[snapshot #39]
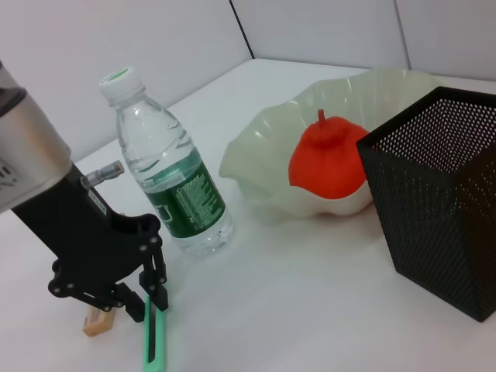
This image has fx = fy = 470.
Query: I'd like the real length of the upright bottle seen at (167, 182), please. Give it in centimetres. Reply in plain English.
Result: About 17.9cm, I think.
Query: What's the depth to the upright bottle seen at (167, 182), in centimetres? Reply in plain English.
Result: Looks like 39.3cm.
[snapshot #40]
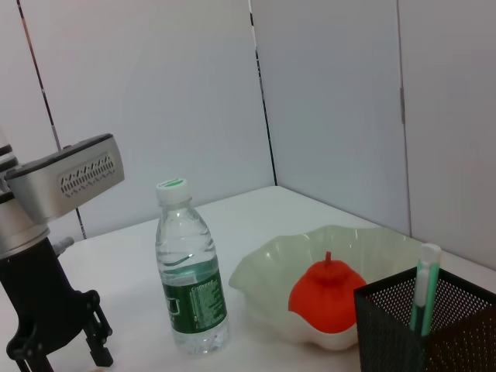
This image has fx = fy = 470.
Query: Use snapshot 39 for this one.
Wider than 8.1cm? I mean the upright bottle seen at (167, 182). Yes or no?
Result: no
